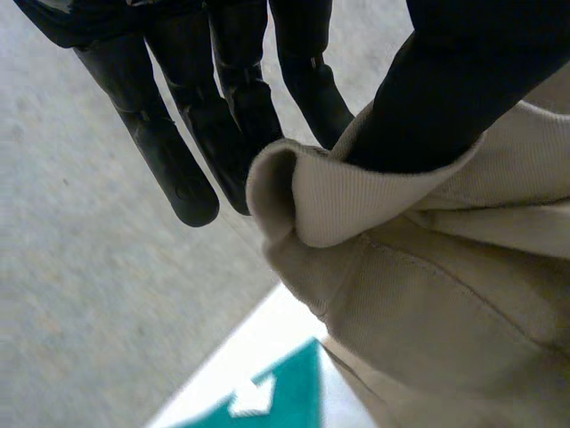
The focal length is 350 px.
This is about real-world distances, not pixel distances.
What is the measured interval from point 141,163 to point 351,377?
0.408 m

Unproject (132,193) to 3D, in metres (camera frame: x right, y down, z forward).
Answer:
(-0.220, -0.034, 0.499)

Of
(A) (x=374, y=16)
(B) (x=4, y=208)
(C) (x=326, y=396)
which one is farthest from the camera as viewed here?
(A) (x=374, y=16)

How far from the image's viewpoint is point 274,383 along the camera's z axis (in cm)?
30.9

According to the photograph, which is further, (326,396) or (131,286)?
(131,286)

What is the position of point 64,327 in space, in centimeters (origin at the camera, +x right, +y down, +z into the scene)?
(-29.4, 14.7, 46.0)

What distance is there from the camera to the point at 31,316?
0.449 metres

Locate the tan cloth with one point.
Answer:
[428, 295]

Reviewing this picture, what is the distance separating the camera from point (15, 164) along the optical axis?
1.487 feet

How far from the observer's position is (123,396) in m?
0.479

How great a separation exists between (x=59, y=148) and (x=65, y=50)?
13.9cm

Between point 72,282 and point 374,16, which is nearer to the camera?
point 72,282

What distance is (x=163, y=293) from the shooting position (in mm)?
505

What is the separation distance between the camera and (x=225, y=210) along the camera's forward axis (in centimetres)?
54.3

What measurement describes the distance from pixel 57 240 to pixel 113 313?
0.405 ft

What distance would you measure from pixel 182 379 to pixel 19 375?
0.202 metres

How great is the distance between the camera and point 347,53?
2.085 ft

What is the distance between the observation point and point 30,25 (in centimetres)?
47.1
